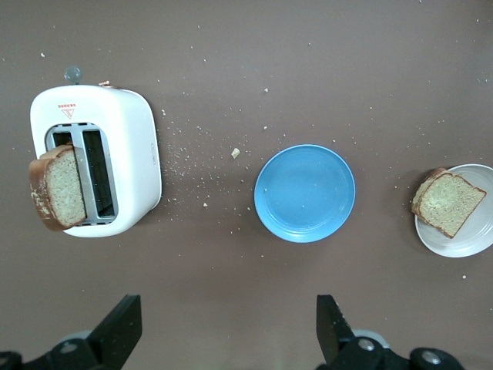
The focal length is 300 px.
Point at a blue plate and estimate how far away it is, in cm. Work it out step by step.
Position in the image: (305, 189)
Endpoints: (254, 193), (354, 193)
Apparent size = 354 - 254 = 100 px
Real size ≈ 19.6 cm
Distance from the camera = focal length × real size / apparent size = 300 × 19.6 / 100 = 58.8 cm
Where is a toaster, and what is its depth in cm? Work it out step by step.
Position in the image: (106, 122)
Endpoints: (87, 86), (108, 235)
Apparent size = √((108 - 87)² + (235 - 86)²) = 150 px
Real size ≈ 21.5 cm
Distance from the camera = focal length × real size / apparent size = 300 × 21.5 / 150 = 43.0 cm
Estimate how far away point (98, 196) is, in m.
0.445
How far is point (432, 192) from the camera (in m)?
0.563
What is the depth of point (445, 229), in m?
0.598
